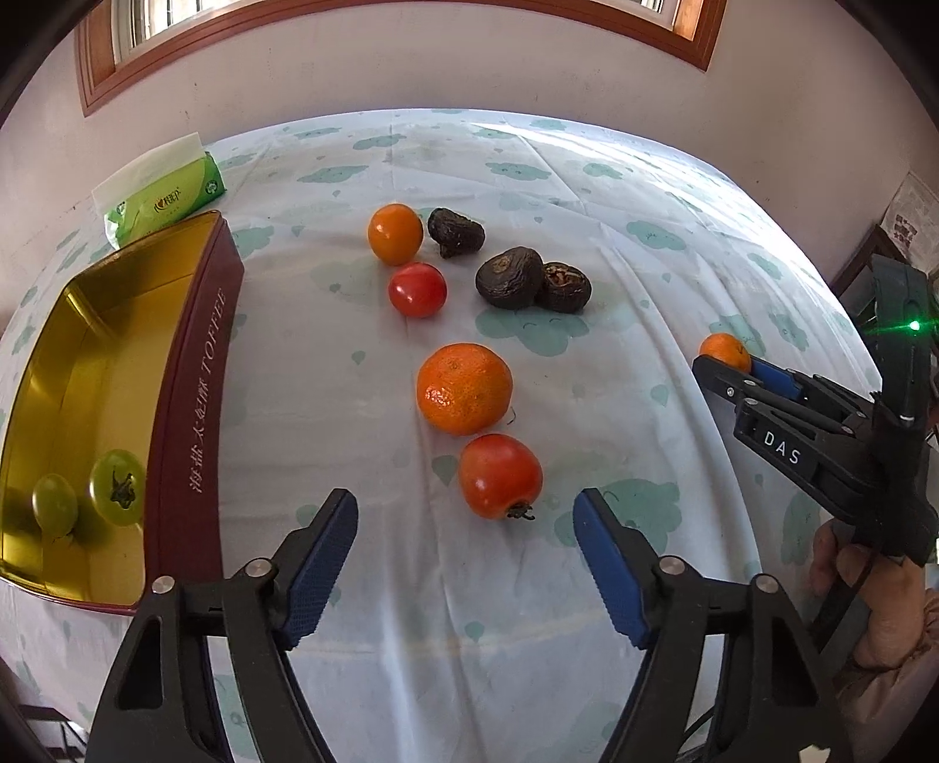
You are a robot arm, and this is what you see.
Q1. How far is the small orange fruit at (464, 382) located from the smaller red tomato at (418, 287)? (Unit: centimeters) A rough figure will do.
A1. approx. 7 cm

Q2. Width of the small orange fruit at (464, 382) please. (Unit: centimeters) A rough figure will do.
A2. approx. 4 cm

